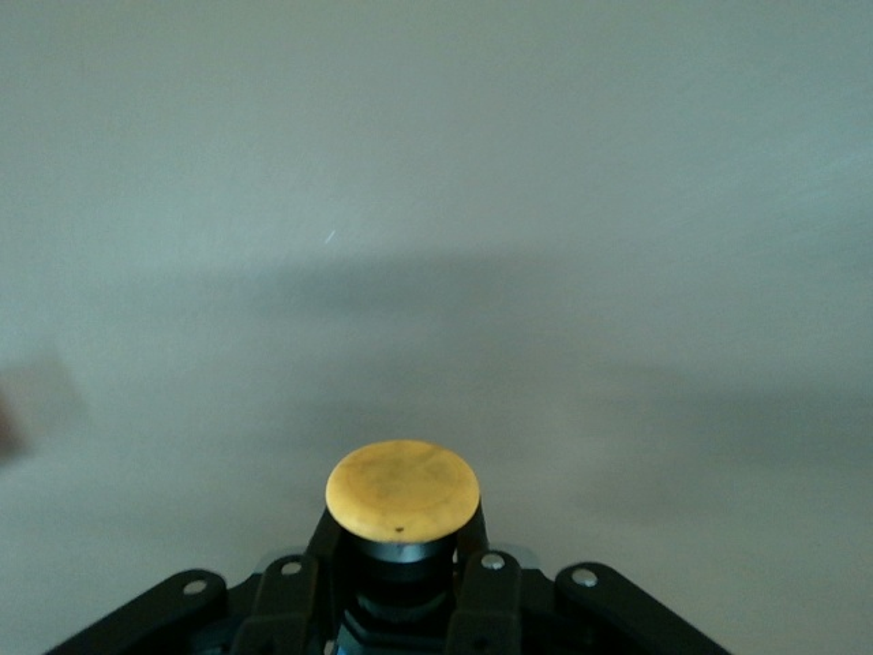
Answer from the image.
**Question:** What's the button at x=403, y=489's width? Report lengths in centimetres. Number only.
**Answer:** 4.1

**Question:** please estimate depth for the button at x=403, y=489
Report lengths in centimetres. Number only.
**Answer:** 13.9

